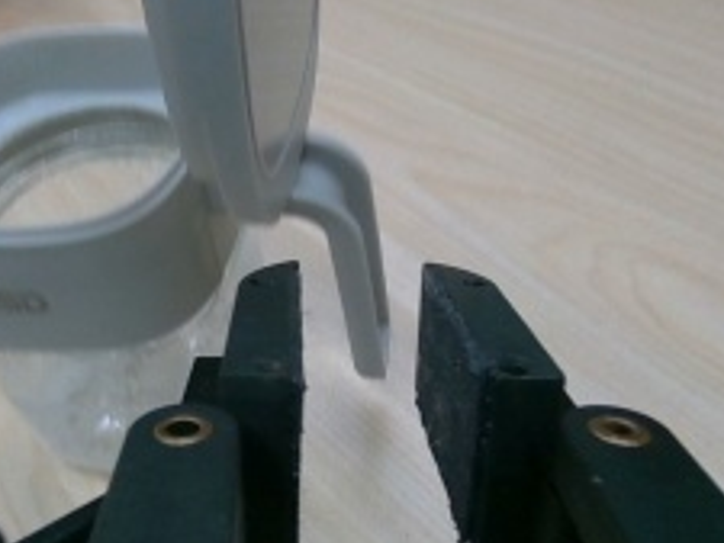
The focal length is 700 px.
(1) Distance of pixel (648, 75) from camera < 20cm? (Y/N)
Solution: N
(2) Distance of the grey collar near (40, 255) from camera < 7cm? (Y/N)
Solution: N
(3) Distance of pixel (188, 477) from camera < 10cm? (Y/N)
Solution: Y
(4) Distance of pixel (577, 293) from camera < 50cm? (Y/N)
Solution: Y
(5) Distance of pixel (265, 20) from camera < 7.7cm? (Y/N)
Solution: N
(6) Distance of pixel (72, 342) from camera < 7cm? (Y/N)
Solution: N
